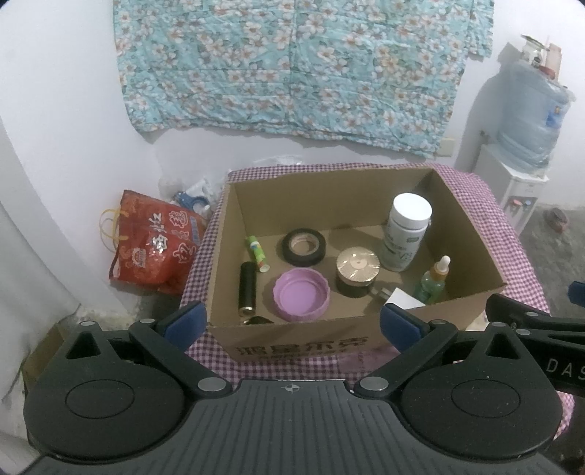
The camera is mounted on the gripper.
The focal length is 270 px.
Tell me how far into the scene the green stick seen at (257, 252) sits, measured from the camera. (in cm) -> 39.6 cm.
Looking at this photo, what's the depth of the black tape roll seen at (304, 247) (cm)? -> 41.2 cm.
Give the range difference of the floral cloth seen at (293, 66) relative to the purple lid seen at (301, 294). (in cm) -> 40.8 cm.
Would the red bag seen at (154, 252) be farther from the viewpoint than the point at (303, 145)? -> No.
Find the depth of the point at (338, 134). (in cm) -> 94.0 cm.
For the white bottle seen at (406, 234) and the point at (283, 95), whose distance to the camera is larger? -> The point at (283, 95).
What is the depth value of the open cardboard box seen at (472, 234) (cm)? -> 27.9 cm.
